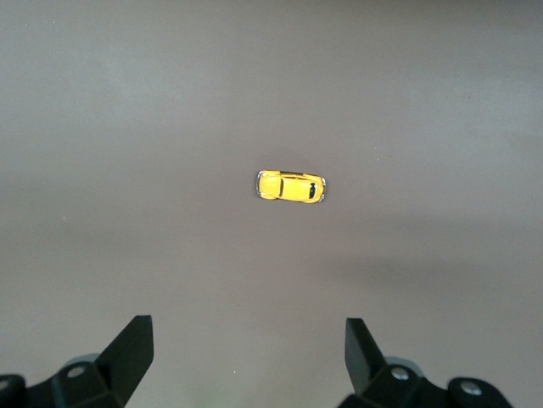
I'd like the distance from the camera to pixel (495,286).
580 millimetres
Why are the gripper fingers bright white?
They aren't white; the gripper fingers are black.
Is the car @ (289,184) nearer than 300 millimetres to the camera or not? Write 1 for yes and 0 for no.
0
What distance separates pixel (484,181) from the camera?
544 millimetres
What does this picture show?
A small yellow toy car sits on a plain grey surface, with two black gripper fingers at the bottom of the view.
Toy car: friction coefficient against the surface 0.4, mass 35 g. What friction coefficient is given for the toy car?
It is 0.4.
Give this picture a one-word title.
Miniature
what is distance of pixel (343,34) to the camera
507 millimetres
